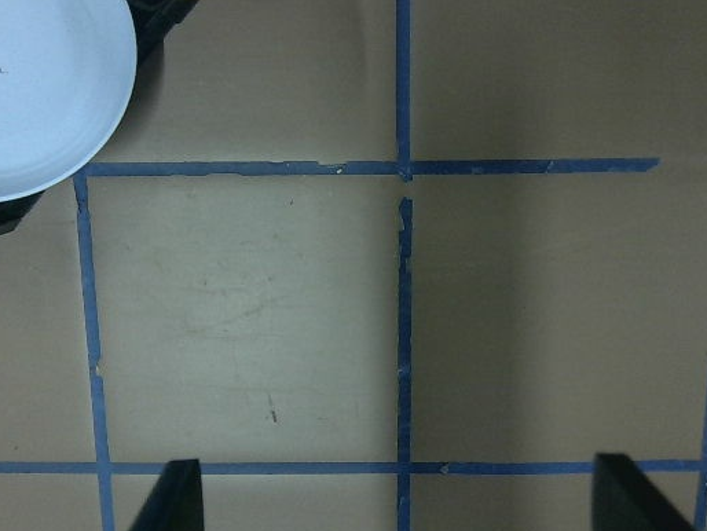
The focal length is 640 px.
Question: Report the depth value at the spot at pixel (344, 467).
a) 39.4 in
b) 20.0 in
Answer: b

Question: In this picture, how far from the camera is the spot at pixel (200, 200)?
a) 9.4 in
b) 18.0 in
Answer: b

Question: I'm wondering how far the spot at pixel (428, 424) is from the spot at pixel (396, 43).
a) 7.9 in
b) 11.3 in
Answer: b

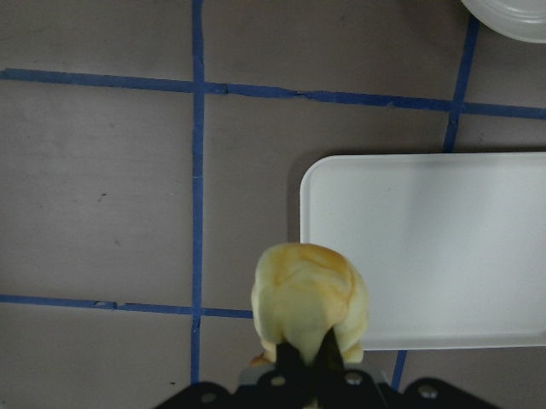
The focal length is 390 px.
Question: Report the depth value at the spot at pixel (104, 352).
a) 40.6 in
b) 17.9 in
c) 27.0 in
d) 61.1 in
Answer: b

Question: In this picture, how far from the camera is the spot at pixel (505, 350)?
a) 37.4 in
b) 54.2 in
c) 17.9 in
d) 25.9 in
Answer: c

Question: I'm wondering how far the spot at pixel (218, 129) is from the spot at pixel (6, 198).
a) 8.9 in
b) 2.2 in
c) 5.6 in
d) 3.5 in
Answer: a

